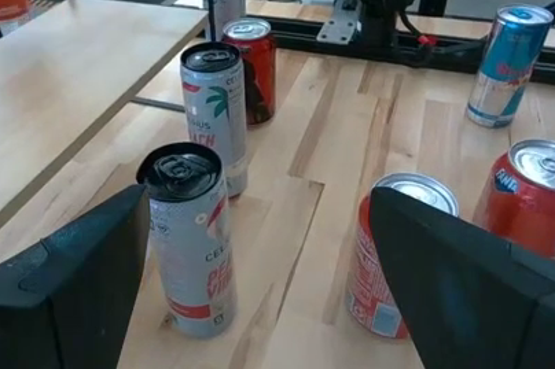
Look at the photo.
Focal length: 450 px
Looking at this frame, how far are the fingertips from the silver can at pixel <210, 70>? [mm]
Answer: 278 mm
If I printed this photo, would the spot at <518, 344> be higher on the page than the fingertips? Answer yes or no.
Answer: No
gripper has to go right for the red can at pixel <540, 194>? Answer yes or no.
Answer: Yes
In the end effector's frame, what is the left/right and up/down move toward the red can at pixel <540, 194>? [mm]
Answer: Right 204 mm, then down 87 mm
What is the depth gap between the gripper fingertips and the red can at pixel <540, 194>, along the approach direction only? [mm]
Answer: 166 mm
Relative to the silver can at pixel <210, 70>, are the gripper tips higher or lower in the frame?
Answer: Lower
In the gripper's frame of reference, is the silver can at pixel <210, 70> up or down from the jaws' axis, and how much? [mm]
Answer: Down 28 mm
